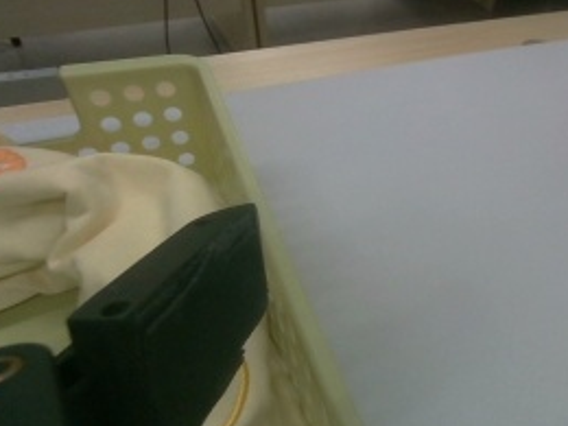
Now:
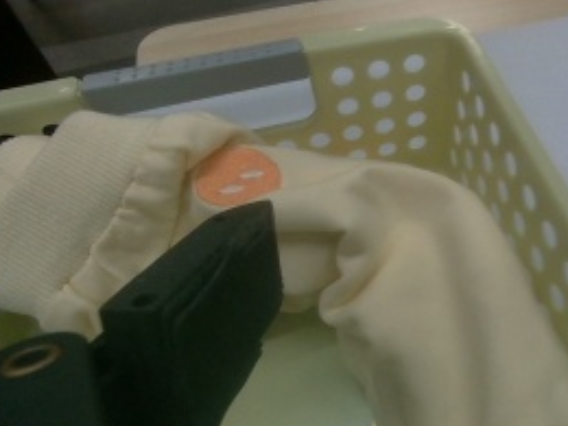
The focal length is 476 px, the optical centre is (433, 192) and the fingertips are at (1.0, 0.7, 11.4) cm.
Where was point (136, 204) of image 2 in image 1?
out of view
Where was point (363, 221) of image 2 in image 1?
[87, 188]
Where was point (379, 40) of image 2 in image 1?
[129, 69]
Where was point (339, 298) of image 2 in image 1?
[64, 249]
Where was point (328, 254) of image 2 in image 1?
[61, 219]
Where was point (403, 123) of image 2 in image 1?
[168, 141]
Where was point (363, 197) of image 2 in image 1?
[92, 174]
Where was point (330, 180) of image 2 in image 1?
[62, 162]
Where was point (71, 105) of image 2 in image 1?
out of view
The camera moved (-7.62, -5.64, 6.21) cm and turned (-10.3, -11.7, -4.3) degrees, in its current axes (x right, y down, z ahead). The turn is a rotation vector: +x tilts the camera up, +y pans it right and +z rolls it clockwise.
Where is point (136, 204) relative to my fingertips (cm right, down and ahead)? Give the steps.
Same point in image 1: out of view, so can't triangulate
Depth: about 15.6 cm
Right of the camera = (x - centre x) * depth / focal length = (136 - 433) * 15.6 / 476 = -9.7 cm
Down from the camera = (y - centre y) * depth / focal length = (204 - 192) * 15.6 / 476 = 0.4 cm
From the fingertips = (right, down, depth) - fingertips = (-9.7, 0.4, 15.6) - (1.0, 0.7, 11.4) = (-10.7, -0.3, 4.2) cm
Between the fingers? no
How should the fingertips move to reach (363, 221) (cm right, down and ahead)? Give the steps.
Same point in image 1: (87, 188)
Lens distortion: small
With the camera's turn undone = (87, 188) rotated by (10.3, 11.7, 4.3) degrees = (217, 86)
Disparity in x = 217 - 363 = -146 px
Pixels from centre = 217 - 433 = -216 px
Depth = (focal length * move right - pixels from centre * move ahead) / disparity = (476 * (-7.62) - (-216) * 6.21) / (-146) = (-3627.12 - (-1341.36)) / (-146) = -2285.76 / (-146) = 15.7 cm
Right of the camera = (x - centre x) * depth / focal length = (363 - 433) * 15.7 / 476 = -2.3 cm
Down from the camera = (y - centre y) * depth / focal length = (221 - 192) * 15.7 / 476 = 1.0 cm
From the fingertips = (right, down, depth) - fingertips = (-2.3, 1.0, 15.7) - (1.0, 0.7, 11.4) = (-3.3, 0.3, 4.3) cm
Between the fingers? no
